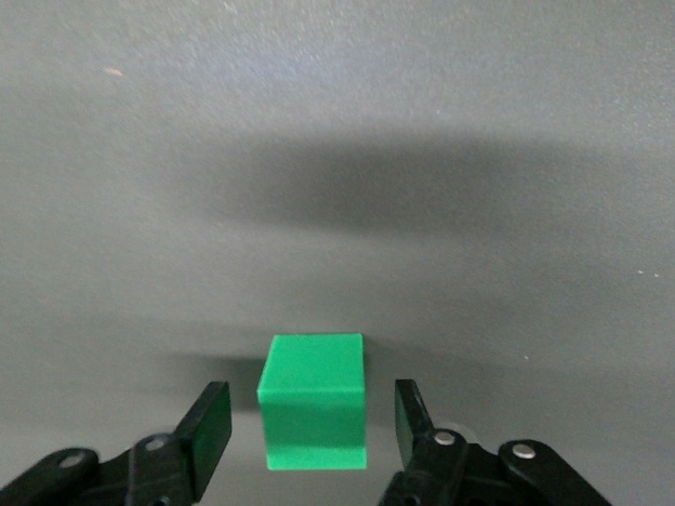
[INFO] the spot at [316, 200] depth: 6 in
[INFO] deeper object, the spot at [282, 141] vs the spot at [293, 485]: the spot at [293, 485]
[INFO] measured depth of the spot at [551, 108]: 5 in
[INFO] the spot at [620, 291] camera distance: 6 in
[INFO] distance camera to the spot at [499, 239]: 6 in
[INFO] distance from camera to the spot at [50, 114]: 5 in
